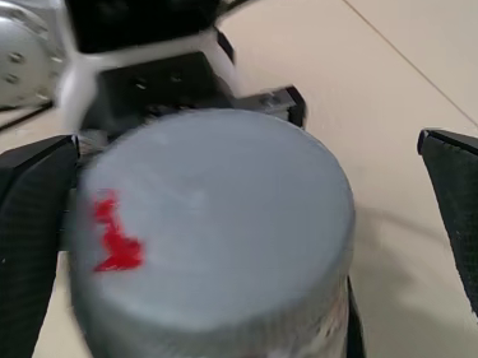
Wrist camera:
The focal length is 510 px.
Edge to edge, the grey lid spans 4.6 centimetres.
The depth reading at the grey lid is 8.3 centimetres.
